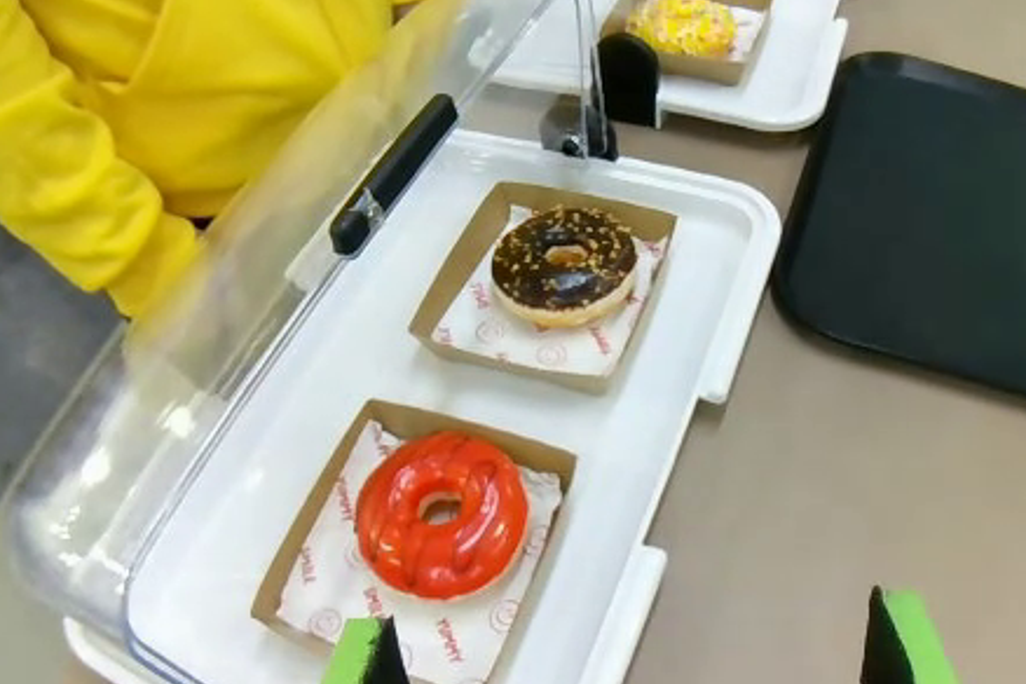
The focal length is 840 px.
> Which lateral direction should the black tray seen at column 956, row 237 be displaced in so that it is horizontally centred in the frame, the camera remaining stationary?
left
> As the image shows it, is the red-glazed donut seen at column 432, row 561 left or right of the cardboard tray seen at column 650, row 226?
left
> Does the red-glazed donut seen at column 432, row 561 have a width smaller than 20 cm? (Y/N)
Y.
